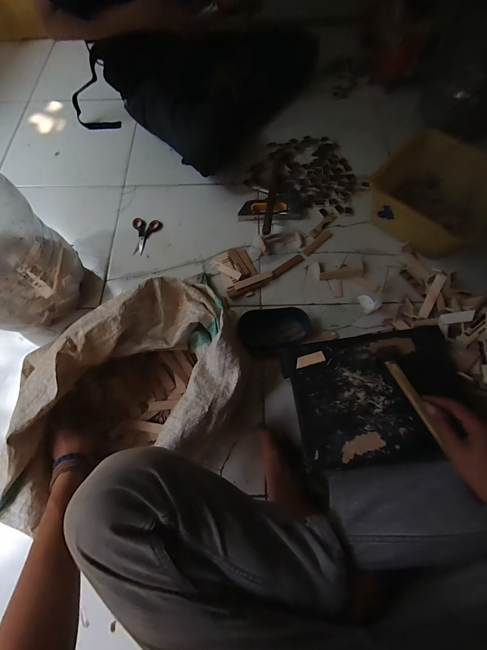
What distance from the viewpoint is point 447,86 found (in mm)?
734

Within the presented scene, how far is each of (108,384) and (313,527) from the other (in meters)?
0.47

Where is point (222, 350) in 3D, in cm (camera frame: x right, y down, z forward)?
(-3.7, 4.4, 49.2)

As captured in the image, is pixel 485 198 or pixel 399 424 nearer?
pixel 399 424

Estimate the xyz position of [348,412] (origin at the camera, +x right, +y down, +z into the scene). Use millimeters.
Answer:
(171, 143, 459)

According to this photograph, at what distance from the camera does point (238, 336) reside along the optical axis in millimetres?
605

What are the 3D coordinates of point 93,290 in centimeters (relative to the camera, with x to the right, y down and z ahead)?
(-37.9, -8.8, 70.9)

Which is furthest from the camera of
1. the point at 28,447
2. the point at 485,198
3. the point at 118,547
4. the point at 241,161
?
the point at 241,161

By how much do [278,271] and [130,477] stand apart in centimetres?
53.6

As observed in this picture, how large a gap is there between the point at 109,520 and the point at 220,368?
26.9 cm

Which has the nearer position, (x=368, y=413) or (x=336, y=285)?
(x=368, y=413)

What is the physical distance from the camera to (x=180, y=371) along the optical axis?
23.97 inches

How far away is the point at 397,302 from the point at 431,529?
1.420 ft

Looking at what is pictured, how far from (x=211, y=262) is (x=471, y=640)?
76.0 centimetres

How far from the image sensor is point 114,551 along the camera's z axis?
0.898 ft

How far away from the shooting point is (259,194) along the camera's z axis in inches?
31.17

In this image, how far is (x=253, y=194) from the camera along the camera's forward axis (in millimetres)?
795

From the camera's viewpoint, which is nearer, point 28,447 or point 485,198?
point 28,447

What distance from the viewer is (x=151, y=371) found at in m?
0.61

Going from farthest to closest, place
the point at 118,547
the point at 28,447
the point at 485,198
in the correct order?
the point at 485,198 > the point at 28,447 > the point at 118,547

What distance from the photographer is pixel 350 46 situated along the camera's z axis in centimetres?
84.7

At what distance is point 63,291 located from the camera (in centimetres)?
61.9

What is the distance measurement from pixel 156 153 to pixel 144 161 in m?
0.04
